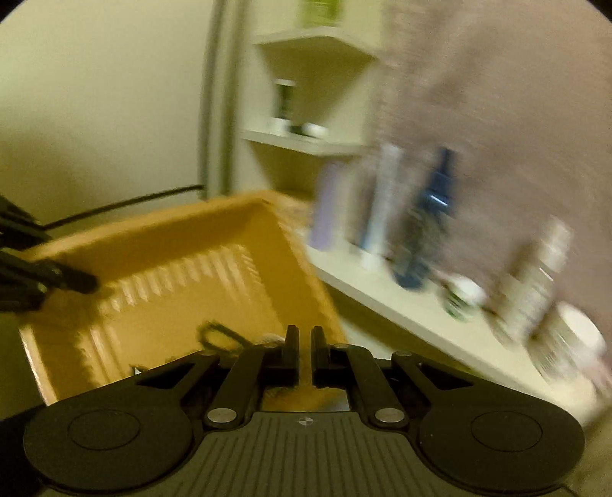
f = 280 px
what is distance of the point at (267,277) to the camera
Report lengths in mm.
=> Approx. 317 mm
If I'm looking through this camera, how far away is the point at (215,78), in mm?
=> Approx. 416 mm
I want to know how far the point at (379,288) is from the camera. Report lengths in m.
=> Approx. 0.294 m
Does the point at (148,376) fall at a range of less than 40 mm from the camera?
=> No
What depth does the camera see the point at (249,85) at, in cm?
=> Approx. 30.3 cm
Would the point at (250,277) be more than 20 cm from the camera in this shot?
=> Yes
